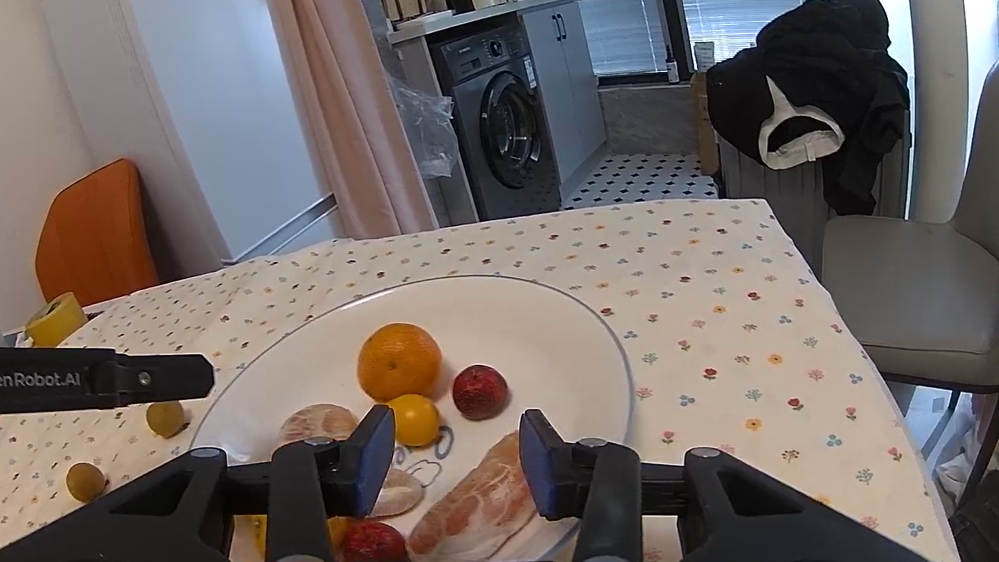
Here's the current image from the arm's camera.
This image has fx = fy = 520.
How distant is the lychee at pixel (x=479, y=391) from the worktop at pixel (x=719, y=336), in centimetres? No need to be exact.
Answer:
13 cm
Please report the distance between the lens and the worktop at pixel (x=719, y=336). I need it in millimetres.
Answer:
245 mm
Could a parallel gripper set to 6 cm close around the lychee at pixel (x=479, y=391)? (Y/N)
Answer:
Y
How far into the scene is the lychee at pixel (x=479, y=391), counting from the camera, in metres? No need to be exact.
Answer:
0.23 m
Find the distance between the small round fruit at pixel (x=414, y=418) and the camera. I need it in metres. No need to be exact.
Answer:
0.23 m
